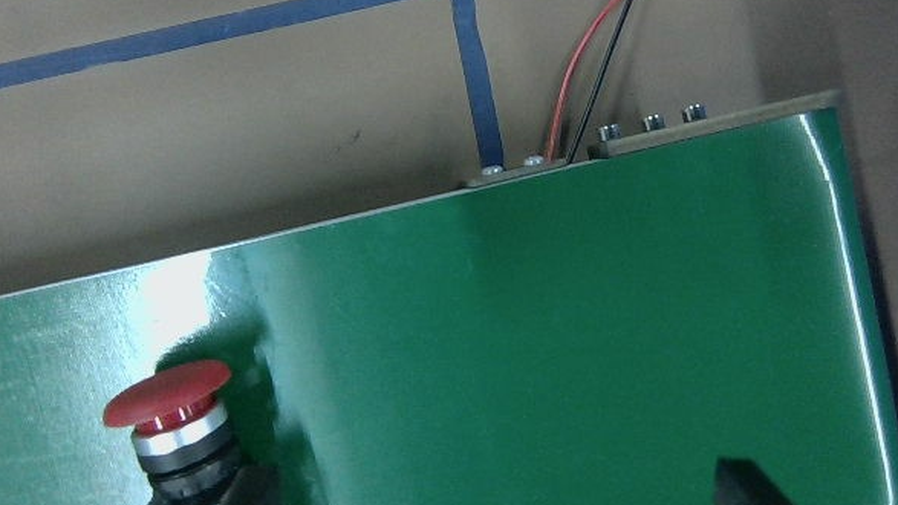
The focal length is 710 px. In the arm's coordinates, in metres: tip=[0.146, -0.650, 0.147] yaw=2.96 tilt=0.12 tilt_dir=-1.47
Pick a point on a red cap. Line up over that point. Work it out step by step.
Red cap: at (178, 397)
Where the gripper would land: (485, 394)
Gap right in the image ≈ -0.098 m
Gap up in the image ≈ 0.003 m
Image right, in the arm's axes = (cos(yaw), sin(yaw)) = (cos(2.96), sin(2.96)) = (-0.984, 0.181)
Image up, in the arm's axes = (-sin(yaw), cos(yaw)) = (-0.181, -0.984)
Move = gap right × image right + gap up × image up = -0.098 × (-0.984, 0.181) + 0.003 × (-0.181, -0.984) = (0.096, -0.021) m
New position = tip + move = (0.146, -0.650) + (0.096, -0.021) = (0.242, -0.671) m
Length of the move = √(0.096² + (-0.021)²) = 0.098 m
Lined up already (within 0.02 m)? 0.098 ≥ 0.02, so no
